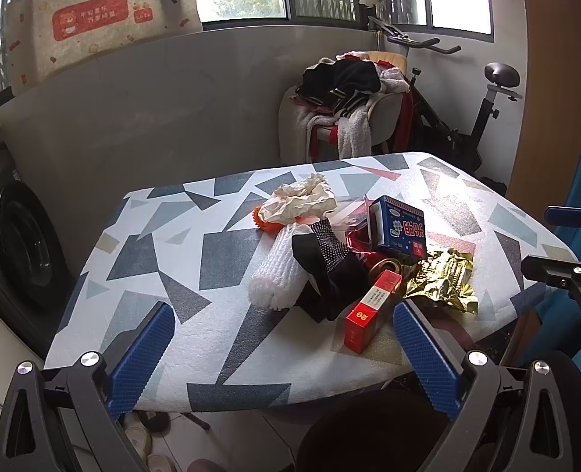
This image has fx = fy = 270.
The range from the camera to the spot at pixel <112, 335> is 31.5 centimeters.
Measured from the camera, the spot at pixel <334, 131> is 115.1 centimeters away.
The distance between the lens and the spot at pixel <463, 335> is 28.1 centimeters.
